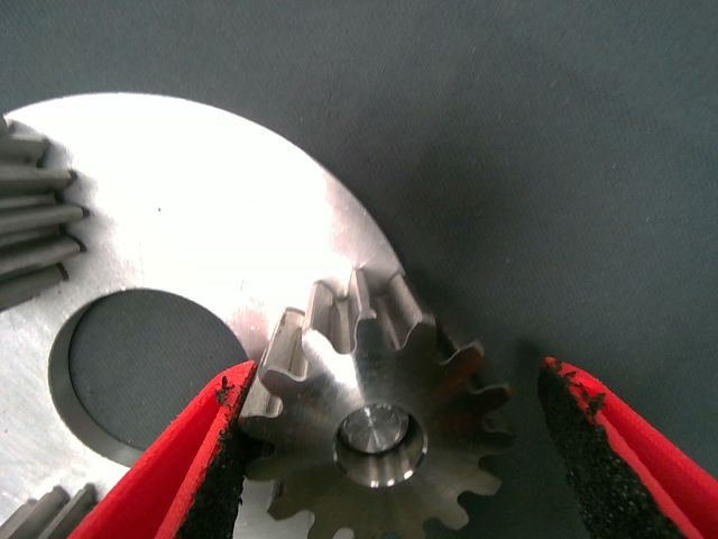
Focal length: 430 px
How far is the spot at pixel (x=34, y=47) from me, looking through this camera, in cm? Depth: 9.5 cm.
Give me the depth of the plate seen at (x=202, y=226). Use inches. The plate seen at (x=202, y=226) sits about 3.9 in away.
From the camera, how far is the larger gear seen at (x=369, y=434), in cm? The camera is 8.2 cm from the larger gear seen at (x=369, y=434).
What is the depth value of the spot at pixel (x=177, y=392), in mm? That's 115 mm.
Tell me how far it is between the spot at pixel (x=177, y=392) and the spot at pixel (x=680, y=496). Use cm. Best guess: 11.0 cm.
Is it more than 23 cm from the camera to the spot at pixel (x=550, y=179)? no
